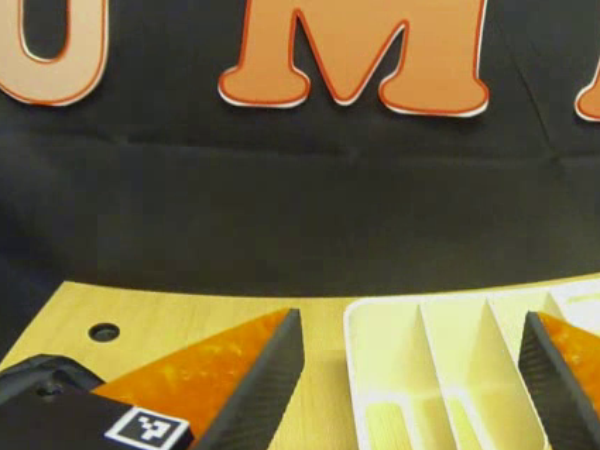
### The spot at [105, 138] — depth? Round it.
~0.72 m.

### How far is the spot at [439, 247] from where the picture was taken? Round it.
~0.78 m.

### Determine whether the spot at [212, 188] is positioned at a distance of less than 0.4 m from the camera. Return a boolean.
False

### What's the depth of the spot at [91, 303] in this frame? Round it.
~0.88 m.

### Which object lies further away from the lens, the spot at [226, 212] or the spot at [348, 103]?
The spot at [226, 212].

